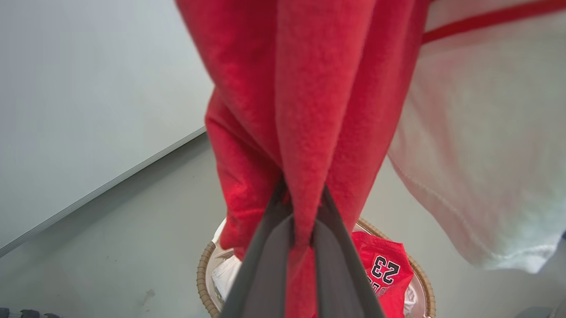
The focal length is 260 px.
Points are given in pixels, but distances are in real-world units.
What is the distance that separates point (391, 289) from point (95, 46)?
566 mm

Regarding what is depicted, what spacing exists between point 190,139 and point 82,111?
23.8 centimetres

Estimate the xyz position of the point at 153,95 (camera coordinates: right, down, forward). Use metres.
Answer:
(-0.257, -0.126, 0.506)

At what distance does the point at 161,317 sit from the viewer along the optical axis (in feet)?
1.48

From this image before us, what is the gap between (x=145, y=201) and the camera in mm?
605

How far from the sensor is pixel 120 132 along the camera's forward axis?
1.634 feet

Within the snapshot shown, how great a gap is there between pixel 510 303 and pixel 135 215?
78.8cm

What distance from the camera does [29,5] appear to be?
311 mm

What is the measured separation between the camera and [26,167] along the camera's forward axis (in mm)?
410

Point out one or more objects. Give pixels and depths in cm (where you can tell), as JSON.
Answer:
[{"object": "basket", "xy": [201, 276], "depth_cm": 38.1}, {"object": "clothing", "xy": [312, 95]}]

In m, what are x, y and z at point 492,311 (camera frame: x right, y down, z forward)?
(0.386, 0.283, 0.445)

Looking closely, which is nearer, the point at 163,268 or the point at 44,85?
the point at 44,85

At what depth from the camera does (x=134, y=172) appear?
1.875 ft

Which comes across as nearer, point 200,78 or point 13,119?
point 13,119

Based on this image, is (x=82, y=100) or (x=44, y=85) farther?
(x=82, y=100)

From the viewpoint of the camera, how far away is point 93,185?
517mm

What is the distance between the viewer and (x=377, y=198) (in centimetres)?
60.5

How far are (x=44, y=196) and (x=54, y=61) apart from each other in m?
0.25
